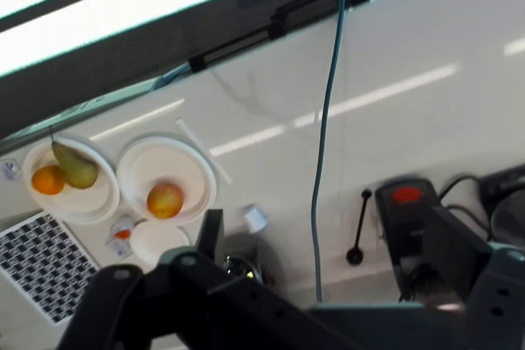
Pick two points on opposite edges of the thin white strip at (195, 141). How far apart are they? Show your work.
Real size ≈ 17.8 cm
Edge pixels: (177, 119), (230, 183)
Apparent size = √((230 − 177)² + (183 − 119)²) = 83 px
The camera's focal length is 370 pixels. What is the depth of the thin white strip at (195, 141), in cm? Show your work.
Distance = focal length × real size ÷ apparent size = 370 × 17.8 ÷ 83 = 79.3 cm
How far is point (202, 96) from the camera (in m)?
0.733
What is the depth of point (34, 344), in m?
1.143
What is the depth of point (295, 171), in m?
0.792
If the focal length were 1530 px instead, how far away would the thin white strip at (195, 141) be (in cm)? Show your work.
Distance = focal length × real size ÷ apparent size = 1530 × 17.8 ÷ 83 = 328.1 cm
